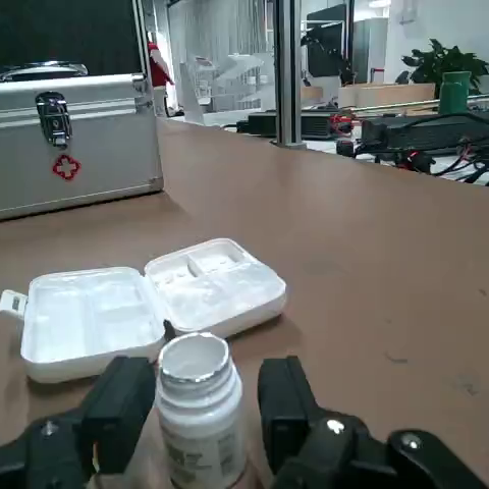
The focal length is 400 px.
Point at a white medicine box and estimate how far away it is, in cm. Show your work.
Position in the image: (84, 318)
Edges: (23, 334), (282, 280)
Apparent size = √((282 − 23)² + (334 − 280)²) = 265 px
Physical size ≈ 15.3 cm
Distance from the camera = focal length × physical size ÷ apparent size = 400 × 15.3 ÷ 265 = 23.1 cm
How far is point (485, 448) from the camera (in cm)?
15.9
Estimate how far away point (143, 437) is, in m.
0.176
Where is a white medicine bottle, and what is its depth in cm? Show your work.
Position in the image: (200, 382)
Edges: (158, 413), (239, 409)
Apparent size = √((239 − 158)² + (413 − 409)²) = 81 px
Physical size ≈ 2.9 cm
Distance from the camera = focal length × physical size ÷ apparent size = 400 × 2.9 ÷ 81 = 14.3 cm
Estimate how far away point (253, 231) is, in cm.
40.2
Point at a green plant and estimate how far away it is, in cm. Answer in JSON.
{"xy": [437, 61], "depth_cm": 332.2}
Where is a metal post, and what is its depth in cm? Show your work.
Position in the image: (281, 35)
Edges: (275, 74), (300, 73)
Apparent size = √((300 − 275)² + (74 − 73)²) = 25 px
Physical size ≈ 4.8 cm
Distance from the camera = focal length × physical size ÷ apparent size = 400 × 4.8 ÷ 25 = 76.8 cm
